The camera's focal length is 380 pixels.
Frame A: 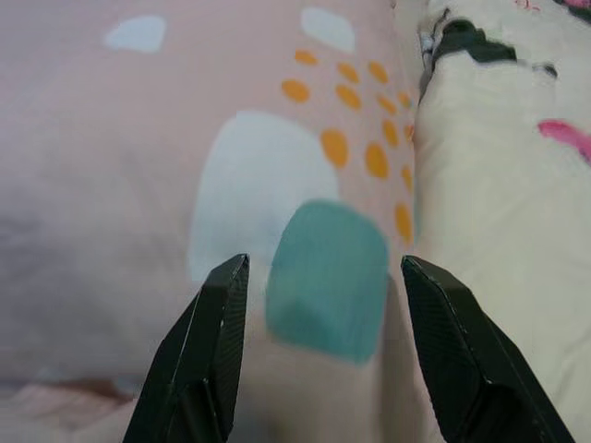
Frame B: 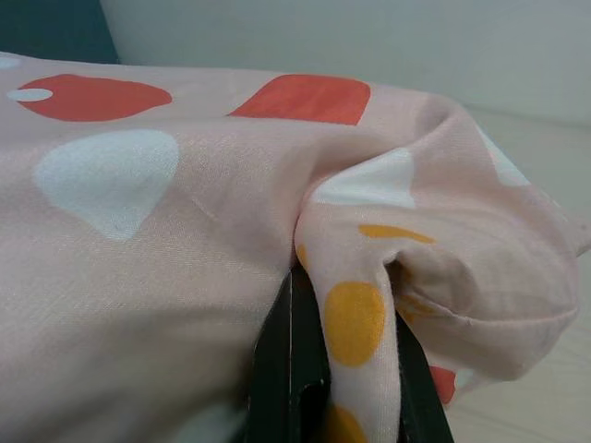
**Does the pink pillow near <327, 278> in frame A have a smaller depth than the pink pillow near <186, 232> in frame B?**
nope

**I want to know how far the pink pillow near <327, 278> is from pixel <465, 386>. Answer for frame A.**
5 centimeters

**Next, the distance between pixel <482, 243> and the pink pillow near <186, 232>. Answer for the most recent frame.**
7 centimeters

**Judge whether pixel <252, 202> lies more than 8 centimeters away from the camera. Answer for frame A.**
yep

